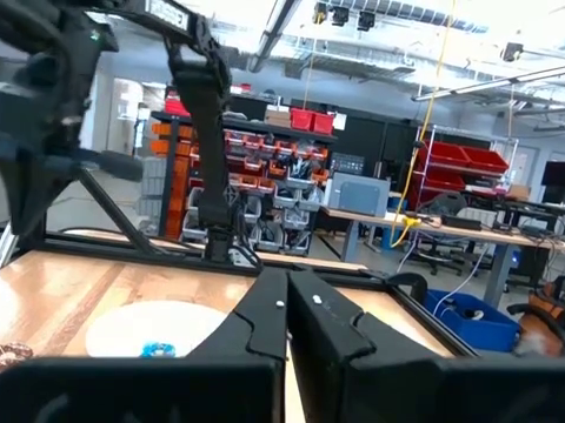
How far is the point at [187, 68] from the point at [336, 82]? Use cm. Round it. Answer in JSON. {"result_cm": 479}
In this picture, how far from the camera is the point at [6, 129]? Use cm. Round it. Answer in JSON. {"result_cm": 28}
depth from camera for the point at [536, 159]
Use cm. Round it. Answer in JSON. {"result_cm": 514}
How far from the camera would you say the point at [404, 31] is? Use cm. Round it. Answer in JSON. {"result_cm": 463}
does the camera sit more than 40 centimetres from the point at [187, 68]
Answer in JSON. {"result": true}
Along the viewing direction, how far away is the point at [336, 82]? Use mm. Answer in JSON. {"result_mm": 5039}
